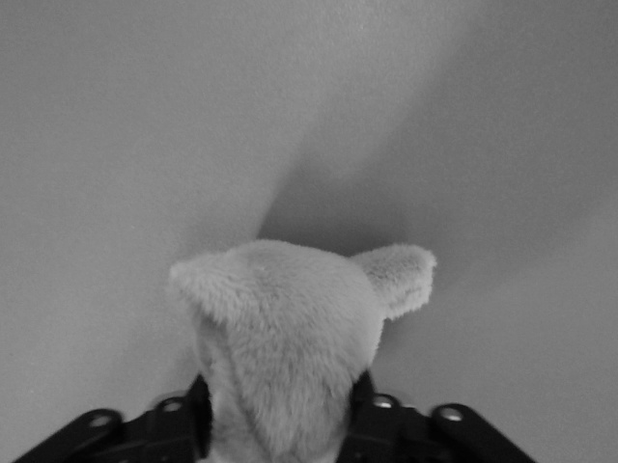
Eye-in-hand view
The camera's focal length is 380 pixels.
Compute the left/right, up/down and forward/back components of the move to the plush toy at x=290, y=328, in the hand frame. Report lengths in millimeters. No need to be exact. right 4, then up 34, then back 41
